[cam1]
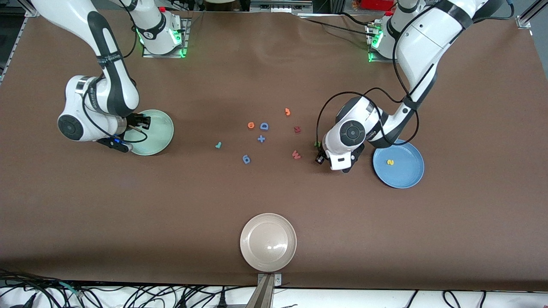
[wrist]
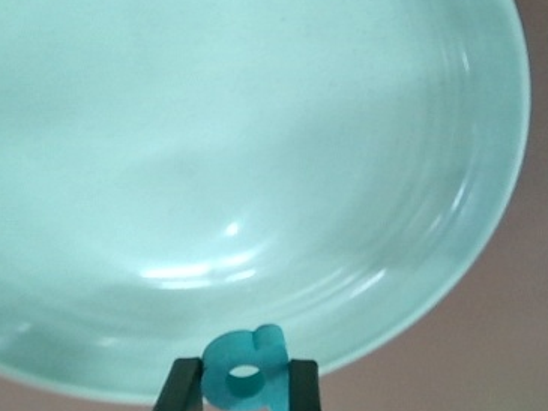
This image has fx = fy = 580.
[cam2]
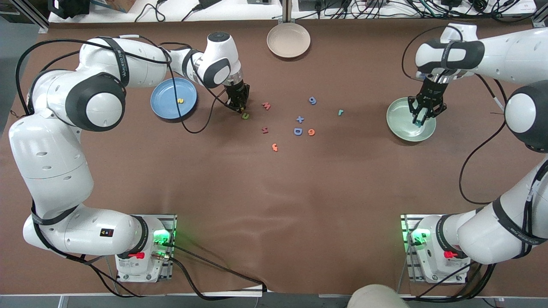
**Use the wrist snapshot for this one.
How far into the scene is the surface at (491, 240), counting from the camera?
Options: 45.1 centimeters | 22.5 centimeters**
22.5 centimeters

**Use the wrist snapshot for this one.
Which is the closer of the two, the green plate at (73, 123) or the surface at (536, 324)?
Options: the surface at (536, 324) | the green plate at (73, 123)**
the green plate at (73, 123)

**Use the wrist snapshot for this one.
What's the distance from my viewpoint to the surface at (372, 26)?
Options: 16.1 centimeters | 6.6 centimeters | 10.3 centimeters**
16.1 centimeters

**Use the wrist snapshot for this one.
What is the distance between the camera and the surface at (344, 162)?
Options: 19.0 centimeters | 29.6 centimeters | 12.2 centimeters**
19.0 centimeters

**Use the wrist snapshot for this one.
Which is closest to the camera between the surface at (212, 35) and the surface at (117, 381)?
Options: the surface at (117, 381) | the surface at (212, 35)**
the surface at (212, 35)

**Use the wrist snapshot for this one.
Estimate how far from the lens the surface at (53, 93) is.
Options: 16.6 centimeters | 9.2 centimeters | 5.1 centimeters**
16.6 centimeters

